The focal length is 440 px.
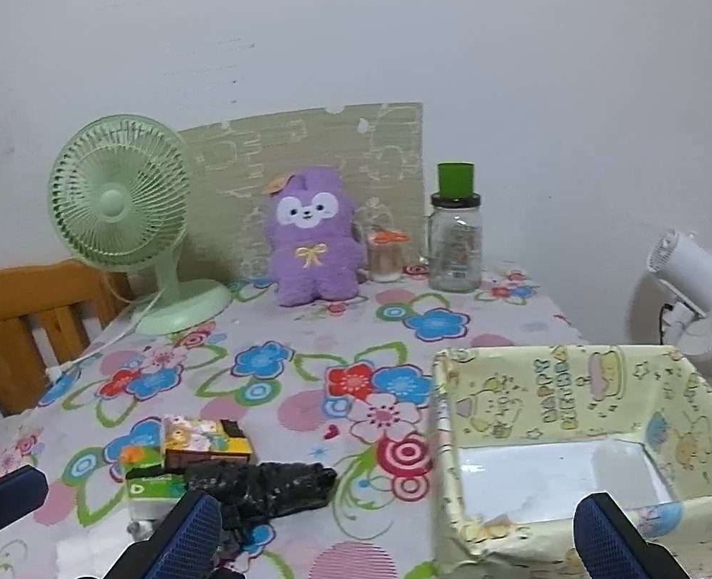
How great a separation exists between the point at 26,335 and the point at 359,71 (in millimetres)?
868

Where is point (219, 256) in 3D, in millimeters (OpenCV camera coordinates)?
(-247, -66, 780)

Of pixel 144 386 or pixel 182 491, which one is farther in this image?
pixel 144 386

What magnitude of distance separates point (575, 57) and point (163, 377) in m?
0.817

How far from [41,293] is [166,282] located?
1.192 feet

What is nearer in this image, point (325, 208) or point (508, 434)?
point (508, 434)

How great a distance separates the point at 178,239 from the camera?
575mm

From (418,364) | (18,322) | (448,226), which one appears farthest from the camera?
(18,322)

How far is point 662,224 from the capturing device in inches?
29.10

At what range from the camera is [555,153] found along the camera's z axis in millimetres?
706

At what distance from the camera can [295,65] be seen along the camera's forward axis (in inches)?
26.07

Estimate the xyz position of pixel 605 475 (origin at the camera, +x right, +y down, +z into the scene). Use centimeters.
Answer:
(19.2, 13.7, 27.9)

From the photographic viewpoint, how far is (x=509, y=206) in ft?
2.445

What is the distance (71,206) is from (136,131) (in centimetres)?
13.4

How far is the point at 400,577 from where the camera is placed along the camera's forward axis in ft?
0.776

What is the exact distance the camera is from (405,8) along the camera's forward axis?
62.3cm

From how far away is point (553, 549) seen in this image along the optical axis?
15.2 cm

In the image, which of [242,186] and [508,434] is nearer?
[508,434]

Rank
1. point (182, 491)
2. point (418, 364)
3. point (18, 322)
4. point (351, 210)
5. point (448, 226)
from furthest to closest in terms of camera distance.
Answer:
point (18, 322)
point (351, 210)
point (448, 226)
point (418, 364)
point (182, 491)

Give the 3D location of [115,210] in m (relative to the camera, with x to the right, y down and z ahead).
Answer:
(-0.308, -0.113, 0.504)

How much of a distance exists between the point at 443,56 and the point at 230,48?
0.347 m

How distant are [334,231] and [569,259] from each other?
0.452 metres

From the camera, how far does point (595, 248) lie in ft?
2.516
